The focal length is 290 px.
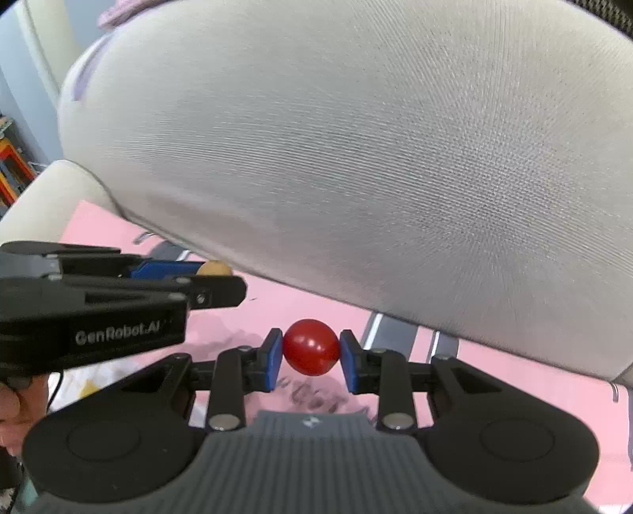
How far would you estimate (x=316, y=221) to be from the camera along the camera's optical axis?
212mm

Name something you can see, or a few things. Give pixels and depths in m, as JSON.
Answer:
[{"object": "red ball", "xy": [311, 353], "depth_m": 0.133}]

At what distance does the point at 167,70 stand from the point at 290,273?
216 mm

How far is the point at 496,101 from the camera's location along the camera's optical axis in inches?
4.70

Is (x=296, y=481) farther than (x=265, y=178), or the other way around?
(x=265, y=178)

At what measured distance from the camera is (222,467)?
40 millimetres

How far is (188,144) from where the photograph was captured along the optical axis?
0.223 meters

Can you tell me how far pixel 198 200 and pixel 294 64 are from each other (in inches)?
6.02

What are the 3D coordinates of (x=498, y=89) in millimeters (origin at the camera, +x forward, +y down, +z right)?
(115, -97, 99)

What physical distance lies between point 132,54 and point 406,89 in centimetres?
27.0

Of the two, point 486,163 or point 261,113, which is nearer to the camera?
point 486,163

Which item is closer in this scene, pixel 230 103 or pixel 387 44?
pixel 387 44

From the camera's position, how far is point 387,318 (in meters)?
0.240

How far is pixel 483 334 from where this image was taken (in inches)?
7.96

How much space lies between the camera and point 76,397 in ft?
0.640

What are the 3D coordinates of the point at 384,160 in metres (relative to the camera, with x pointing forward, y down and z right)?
(0.166, -0.065, 0.042)

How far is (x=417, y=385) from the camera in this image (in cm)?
9.0

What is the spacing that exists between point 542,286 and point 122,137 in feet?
1.360
